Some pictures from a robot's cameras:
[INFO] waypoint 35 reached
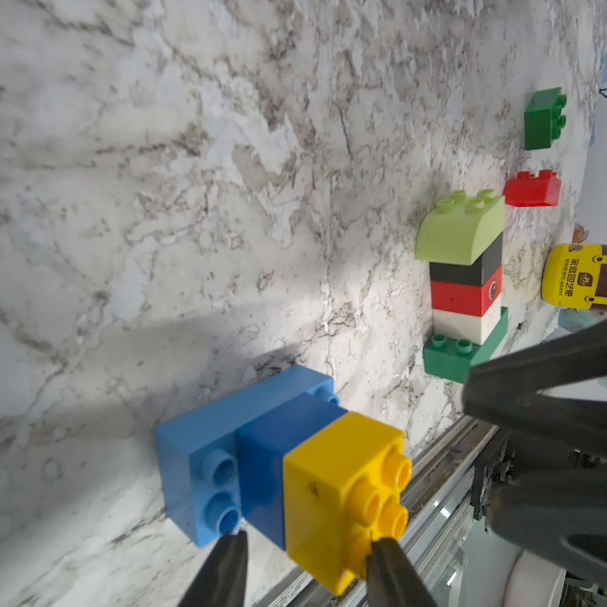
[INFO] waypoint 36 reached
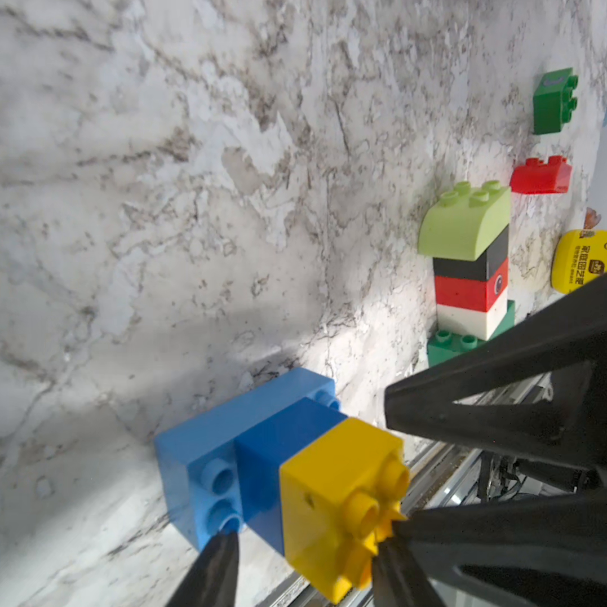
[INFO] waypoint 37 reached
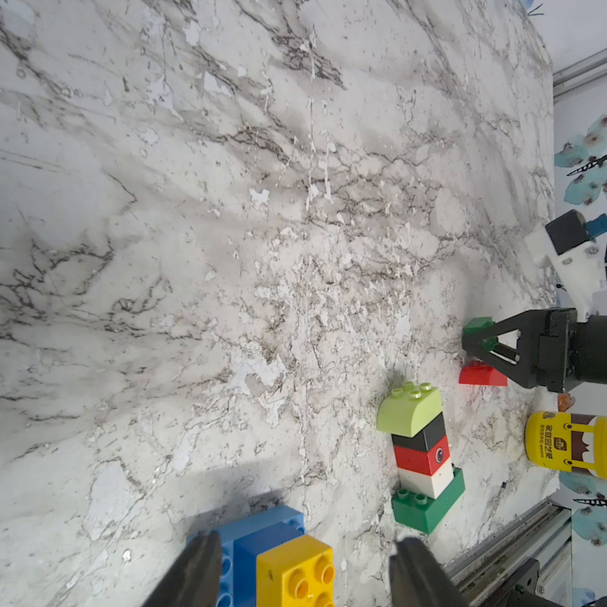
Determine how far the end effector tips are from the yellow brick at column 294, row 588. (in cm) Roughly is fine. 8 cm.
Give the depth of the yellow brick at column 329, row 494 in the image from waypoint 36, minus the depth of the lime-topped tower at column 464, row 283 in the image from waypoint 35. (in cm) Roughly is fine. -14 cm.
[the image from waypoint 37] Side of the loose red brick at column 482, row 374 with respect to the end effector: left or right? Right.
